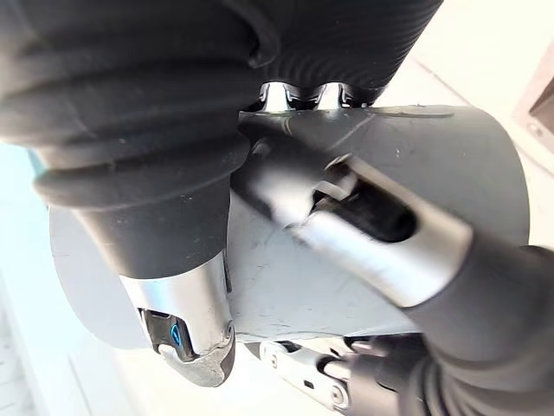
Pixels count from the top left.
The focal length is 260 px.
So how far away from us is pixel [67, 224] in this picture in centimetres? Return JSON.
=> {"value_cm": 8.2}
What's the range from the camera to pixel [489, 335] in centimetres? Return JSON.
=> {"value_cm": 7.0}
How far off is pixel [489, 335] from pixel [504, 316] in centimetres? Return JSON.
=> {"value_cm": 0.6}
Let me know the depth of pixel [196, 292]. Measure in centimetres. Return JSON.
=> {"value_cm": 6.9}
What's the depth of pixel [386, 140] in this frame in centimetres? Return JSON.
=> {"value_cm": 8.6}
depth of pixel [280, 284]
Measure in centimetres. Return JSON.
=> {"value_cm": 8.4}
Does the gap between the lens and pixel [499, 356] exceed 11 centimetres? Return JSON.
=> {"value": false}
